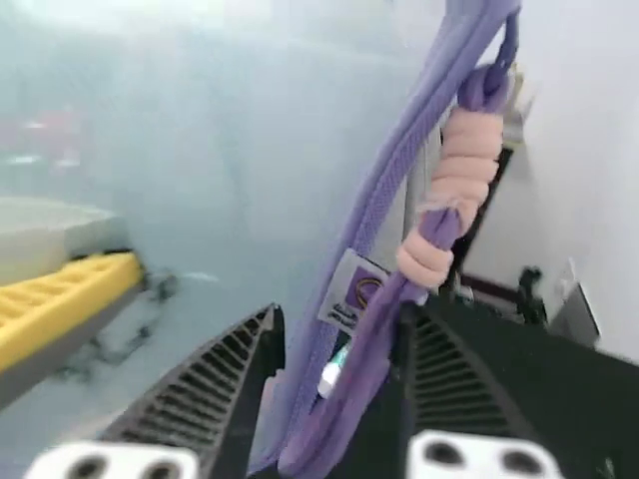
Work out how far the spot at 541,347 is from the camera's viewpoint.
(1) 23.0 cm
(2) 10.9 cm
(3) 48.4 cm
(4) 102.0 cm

(3) 48.4 cm

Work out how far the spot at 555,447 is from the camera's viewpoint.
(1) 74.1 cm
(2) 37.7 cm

(2) 37.7 cm

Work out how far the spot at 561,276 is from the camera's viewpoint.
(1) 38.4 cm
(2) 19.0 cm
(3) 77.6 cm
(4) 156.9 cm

(4) 156.9 cm

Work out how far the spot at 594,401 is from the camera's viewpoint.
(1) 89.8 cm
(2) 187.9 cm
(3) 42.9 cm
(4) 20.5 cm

(3) 42.9 cm

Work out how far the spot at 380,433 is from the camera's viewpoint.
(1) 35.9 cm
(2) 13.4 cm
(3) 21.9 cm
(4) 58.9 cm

(1) 35.9 cm

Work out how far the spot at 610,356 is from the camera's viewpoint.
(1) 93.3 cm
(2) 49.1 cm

(2) 49.1 cm

